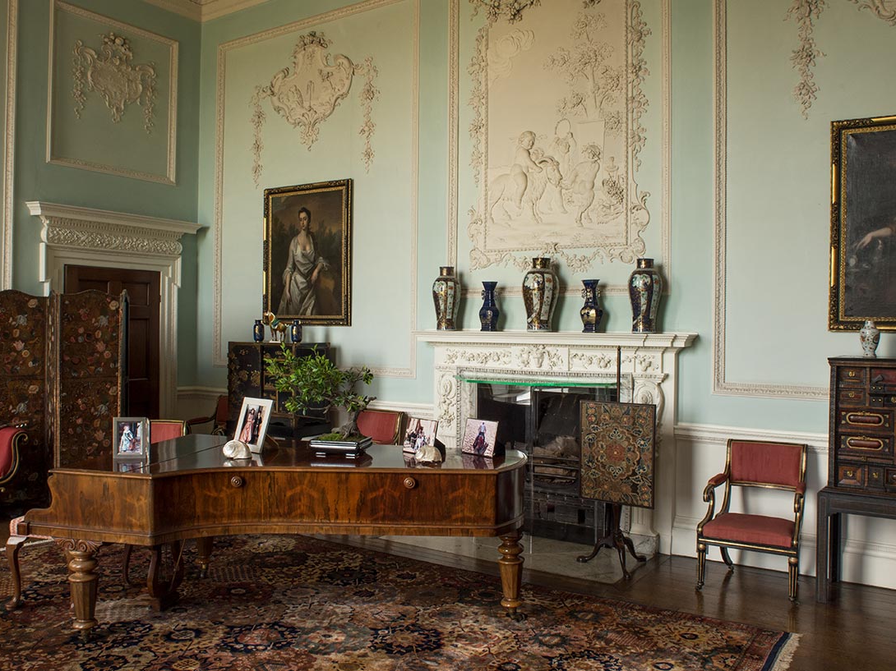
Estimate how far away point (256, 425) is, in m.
4.61
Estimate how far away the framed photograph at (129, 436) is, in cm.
430.1
